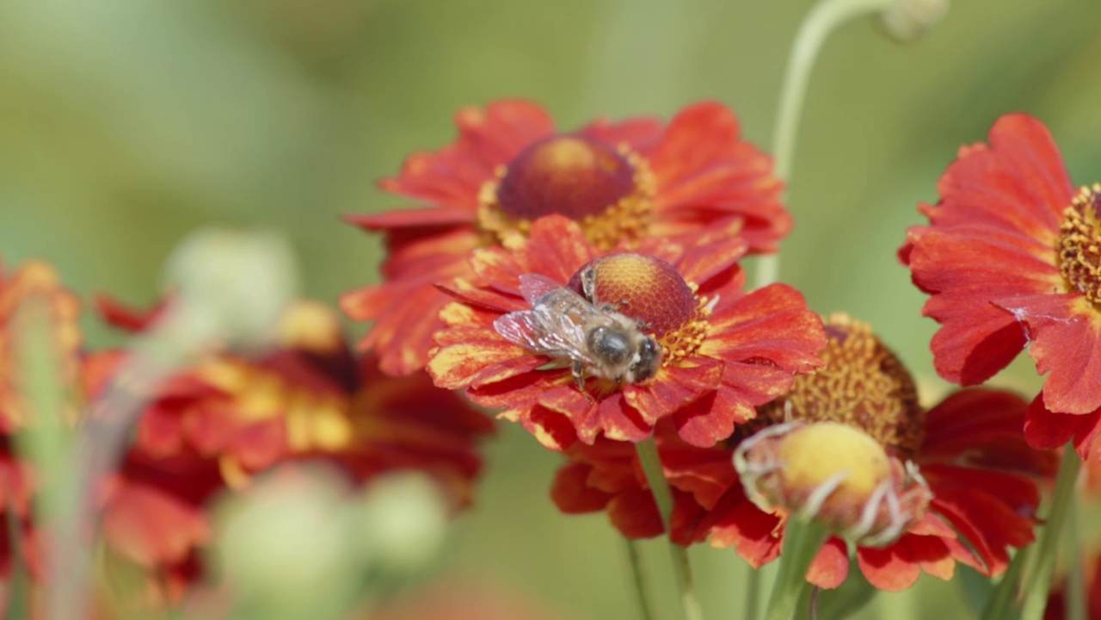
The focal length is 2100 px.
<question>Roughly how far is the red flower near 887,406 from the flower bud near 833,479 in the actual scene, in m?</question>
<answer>0.044 m</answer>
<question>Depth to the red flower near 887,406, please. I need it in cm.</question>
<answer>22.0 cm</answer>
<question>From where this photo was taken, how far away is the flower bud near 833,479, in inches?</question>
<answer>7.0 in</answer>
